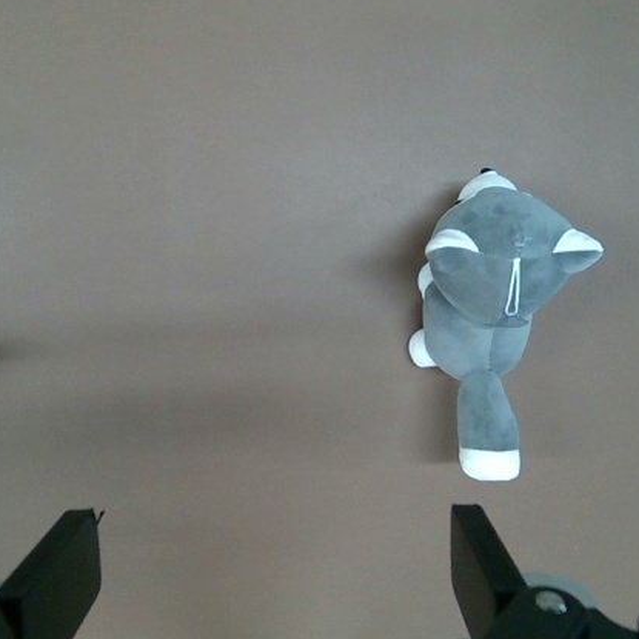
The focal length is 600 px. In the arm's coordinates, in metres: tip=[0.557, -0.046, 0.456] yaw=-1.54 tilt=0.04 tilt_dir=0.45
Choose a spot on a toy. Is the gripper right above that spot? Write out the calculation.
Toy: pixel (501, 250)
Going straight down, the gripper lands at: (307, 319)
Gap right in the picture: about 0.154 m
Gap up in the picture: about 0.070 m
Picture right, in the arm's axes = (cos(yaw), sin(yaw)) = (cos(-1.54), sin(-1.54)) = (0.031, -1.000)
Picture up, in the arm's axes = (-sin(yaw), cos(yaw)) = (1.000, 0.031)
Move = gap right * picture right + gap up * picture up = 0.154 * (0.031, -1.000) + 0.070 * (1.000, 0.031) = (0.075, -0.152) m
Target = tip + move = (0.557, -0.046) + (0.075, -0.152) = (0.632, -0.198) m
Length of the move = sqrt(0.075^2 + (-0.152)^2) = 0.169 m
Lined up (within 0.02 m)? 0.169 >= 0.02, so no
